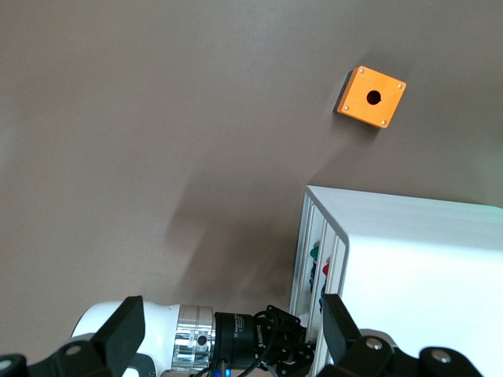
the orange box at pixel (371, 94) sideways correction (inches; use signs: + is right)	+7.7
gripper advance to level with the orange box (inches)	12.6
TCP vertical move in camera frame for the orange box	up
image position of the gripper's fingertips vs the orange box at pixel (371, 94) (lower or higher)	lower
